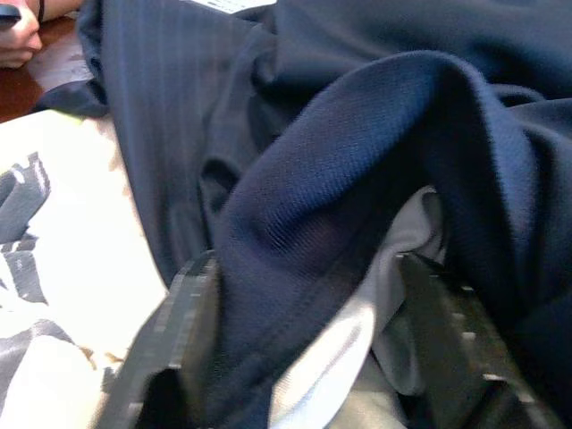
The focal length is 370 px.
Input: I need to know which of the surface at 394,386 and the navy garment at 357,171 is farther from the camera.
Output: The surface at 394,386.
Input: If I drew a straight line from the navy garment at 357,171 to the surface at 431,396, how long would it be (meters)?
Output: ~0.052 meters.
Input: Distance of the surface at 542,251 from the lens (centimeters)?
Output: ~6.7 centimeters.
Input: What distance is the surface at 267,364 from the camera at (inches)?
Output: ~3.5 inches.
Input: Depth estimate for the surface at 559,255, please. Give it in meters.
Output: ~0.067 meters.
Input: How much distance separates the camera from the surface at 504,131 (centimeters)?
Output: ~7.1 centimeters.
